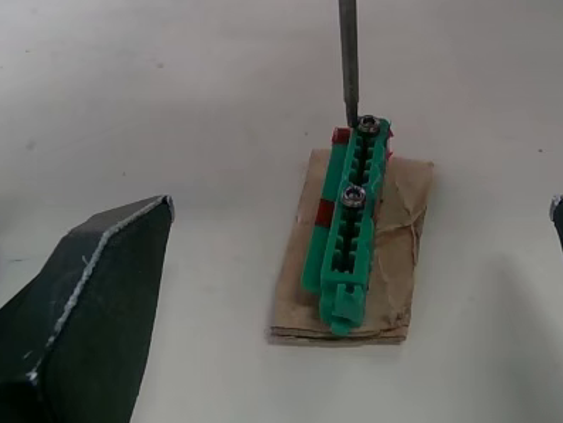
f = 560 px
How far away does point column 376, row 195 sit from the point where this was shot? Report lengths in cm. Roughly is fine. Just the number.
12

depth check: point column 143, row 87 beyond the point seen at column 349, row 226? Return a boolean.
True

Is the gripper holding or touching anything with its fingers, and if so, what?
The gripper's fingers are not holding or touching anything.

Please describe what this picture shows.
A green plastic piece with metal screws and red marks rests on folded brown cardboard on a pale surface, with a thin dark rod reaching down to its far end and dark gripper fingers at the edges of the view.

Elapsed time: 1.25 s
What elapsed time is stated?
The stated elapsed time is 1.25 s.

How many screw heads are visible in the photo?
Two screw heads.

